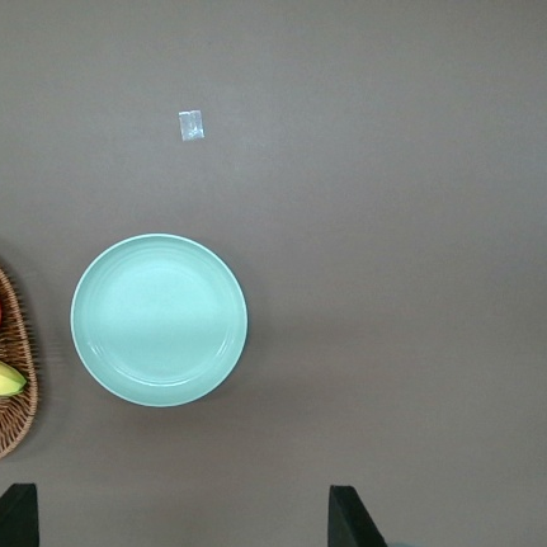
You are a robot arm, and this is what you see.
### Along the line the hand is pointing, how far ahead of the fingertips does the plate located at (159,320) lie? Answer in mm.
around 411mm

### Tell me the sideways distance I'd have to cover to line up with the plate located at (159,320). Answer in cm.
5.6cm left

